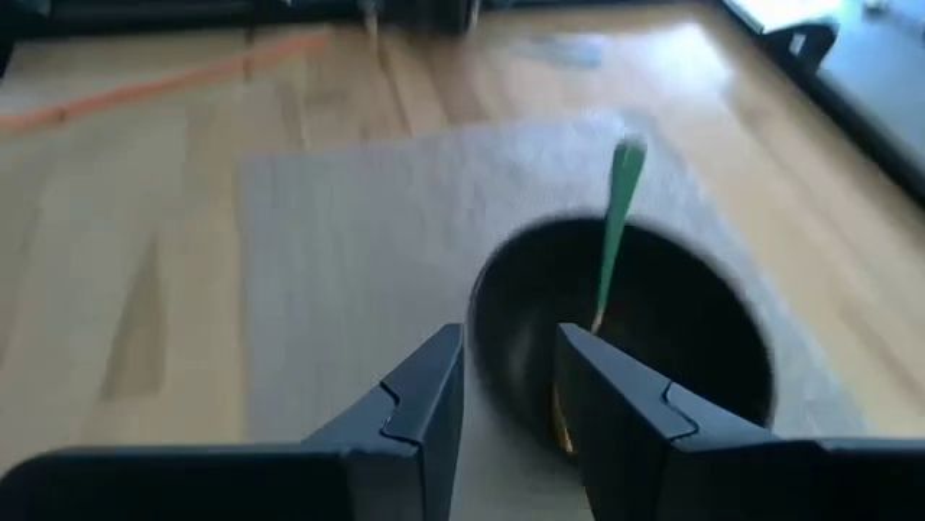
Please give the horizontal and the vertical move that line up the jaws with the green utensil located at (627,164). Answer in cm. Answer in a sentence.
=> Relative to where the gripper currently aims, the green utensil located at (627,164) lies 7.1 cm right and 1.8 cm up.
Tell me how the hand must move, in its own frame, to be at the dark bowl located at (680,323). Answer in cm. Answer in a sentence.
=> Measured from the fingertips in gripper coordinates, the dark bowl located at (680,323) lies 10.8 cm right, 7.0 cm down and 14.2 cm forward.
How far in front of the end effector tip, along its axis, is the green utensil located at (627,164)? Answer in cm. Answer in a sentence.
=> Looking down the gripper's axis, the fingertips are behind the green utensil located at (627,164) by 15.0 cm.
